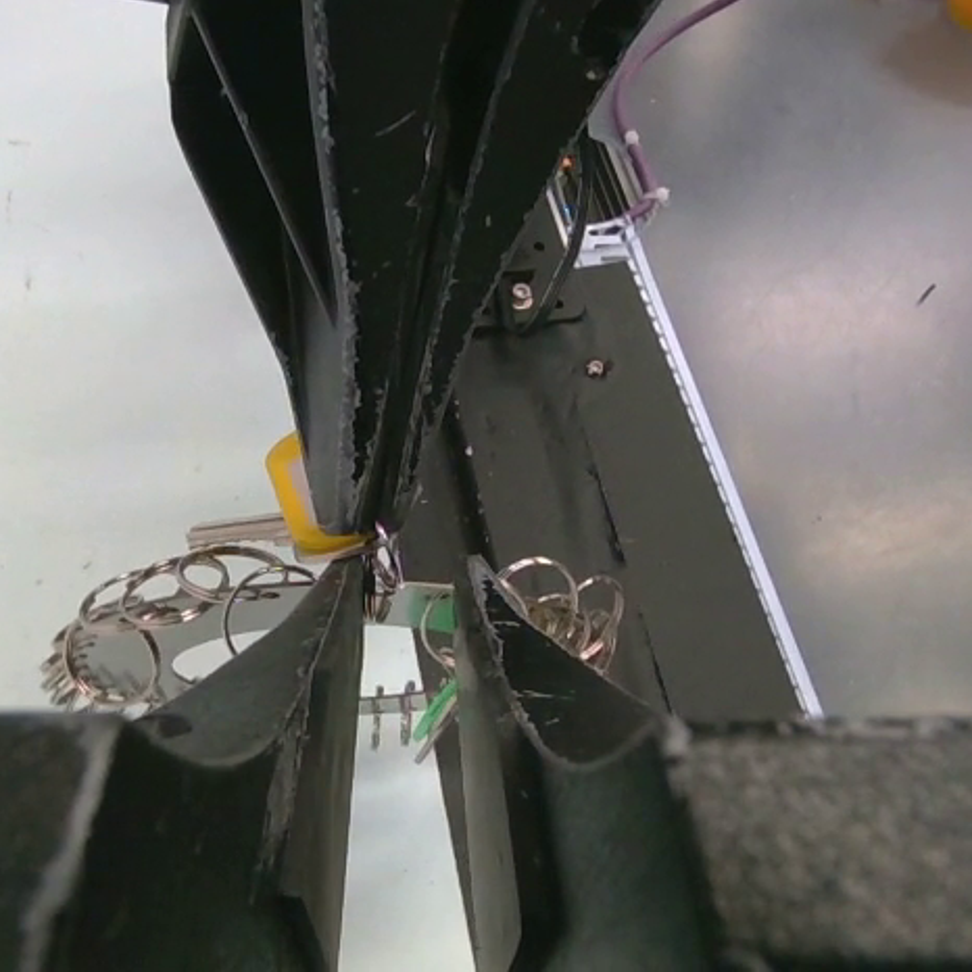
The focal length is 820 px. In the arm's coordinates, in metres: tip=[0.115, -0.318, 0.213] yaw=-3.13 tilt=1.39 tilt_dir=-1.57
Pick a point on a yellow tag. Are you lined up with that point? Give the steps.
Yellow tag: at (286, 470)
Where the gripper would land if lowered vertically: (406, 574)
Error right in the picture ~ -0.022 m
Error up in the picture ~ 0.016 m
Picture right, in the arm's axes = (cos(yaw), sin(yaw)) = (cos(-3.13), sin(-3.13)) = (-1.000, -0.012)
Picture up, in the arm's axes = (-sin(yaw), cos(yaw)) = (0.012, -1.000)
Move = error right * picture right + error up * picture up = -0.022 * (-1.000, -0.012) + 0.016 * (0.012, -1.000) = (0.022, -0.016) m
New position = tip + move = (0.115, -0.318) + (0.022, -0.016) = (0.137, -0.334) m
Distance to move = sqrt(0.022**2 + (-0.016)**2) = 0.027 m
Lined up (within 0.02 m)? 0.027 >= 0.02, so no
